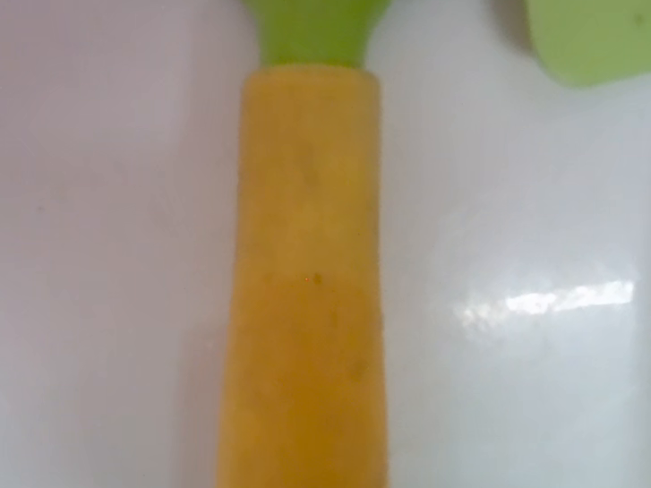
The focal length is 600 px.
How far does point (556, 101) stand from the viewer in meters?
0.083

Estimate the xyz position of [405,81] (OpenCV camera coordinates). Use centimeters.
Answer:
(1.1, -2.1, 8.3)

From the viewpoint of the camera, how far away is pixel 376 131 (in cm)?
7.6

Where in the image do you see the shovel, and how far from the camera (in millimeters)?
[298, 332], 71 millimeters

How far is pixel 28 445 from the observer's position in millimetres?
101

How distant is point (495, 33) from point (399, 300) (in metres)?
0.037

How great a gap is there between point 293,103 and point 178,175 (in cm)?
2.5

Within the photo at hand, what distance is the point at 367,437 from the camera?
0.073 m

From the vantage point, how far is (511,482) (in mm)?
100

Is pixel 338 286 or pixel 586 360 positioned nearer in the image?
pixel 338 286

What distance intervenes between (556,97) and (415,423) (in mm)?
51

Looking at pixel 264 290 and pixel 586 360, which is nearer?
pixel 264 290

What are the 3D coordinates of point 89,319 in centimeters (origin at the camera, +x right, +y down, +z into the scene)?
(-3.8, 1.1, 9.4)

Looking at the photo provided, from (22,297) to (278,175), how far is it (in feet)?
0.166

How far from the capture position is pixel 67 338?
95 mm

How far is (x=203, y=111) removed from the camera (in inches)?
3.35

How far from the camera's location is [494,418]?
97 mm
